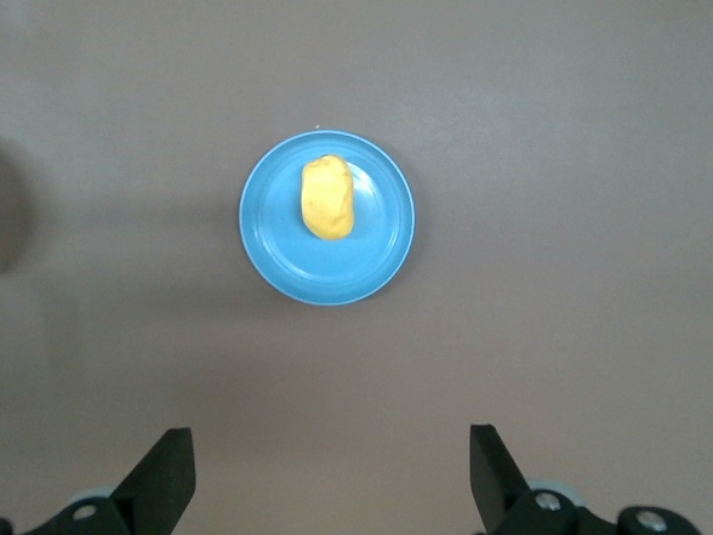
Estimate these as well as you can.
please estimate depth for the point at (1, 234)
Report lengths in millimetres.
569 mm from the camera.
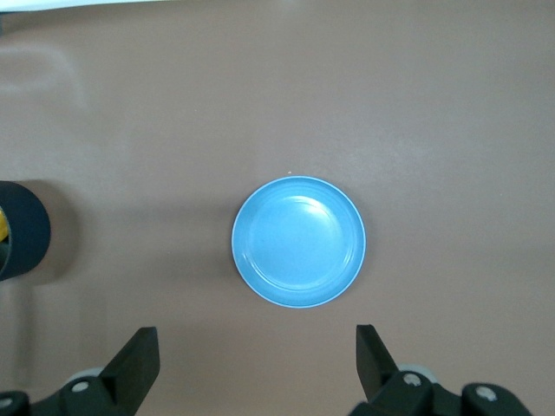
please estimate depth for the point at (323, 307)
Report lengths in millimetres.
521 mm from the camera.
